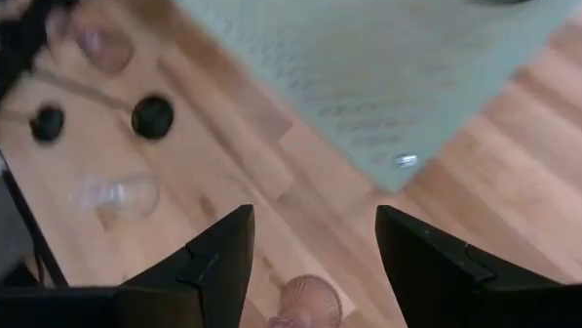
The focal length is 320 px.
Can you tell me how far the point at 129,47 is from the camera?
0.475 m

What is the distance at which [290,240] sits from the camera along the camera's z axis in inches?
14.01

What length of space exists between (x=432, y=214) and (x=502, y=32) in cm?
17.9

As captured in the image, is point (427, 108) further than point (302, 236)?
No

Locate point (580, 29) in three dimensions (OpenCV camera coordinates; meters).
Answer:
(0.268, -0.124, 0.288)

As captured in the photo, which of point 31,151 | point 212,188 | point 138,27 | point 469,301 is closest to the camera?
point 469,301

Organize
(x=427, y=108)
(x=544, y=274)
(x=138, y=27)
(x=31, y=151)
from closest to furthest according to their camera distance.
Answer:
(x=427, y=108) → (x=544, y=274) → (x=138, y=27) → (x=31, y=151)

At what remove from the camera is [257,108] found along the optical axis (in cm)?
39.0

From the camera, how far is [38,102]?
53.1 centimetres

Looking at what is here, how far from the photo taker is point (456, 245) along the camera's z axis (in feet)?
0.243

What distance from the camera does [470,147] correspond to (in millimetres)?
307

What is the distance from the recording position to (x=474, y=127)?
0.308 m

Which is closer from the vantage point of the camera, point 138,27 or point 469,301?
point 469,301

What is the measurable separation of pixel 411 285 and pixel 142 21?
52.7 cm

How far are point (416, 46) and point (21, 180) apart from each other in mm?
629

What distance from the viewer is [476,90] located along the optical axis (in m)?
0.188

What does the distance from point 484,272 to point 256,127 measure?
34.2 centimetres

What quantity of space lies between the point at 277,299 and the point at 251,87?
0.834ft

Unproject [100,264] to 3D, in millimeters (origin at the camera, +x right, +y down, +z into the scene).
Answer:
(-270, 142, 444)

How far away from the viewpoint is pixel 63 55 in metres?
0.522

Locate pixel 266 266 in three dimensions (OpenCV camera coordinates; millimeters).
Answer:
(-28, 118, 361)

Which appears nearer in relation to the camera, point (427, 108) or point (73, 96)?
point (427, 108)

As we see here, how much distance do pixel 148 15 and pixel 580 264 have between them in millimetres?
591
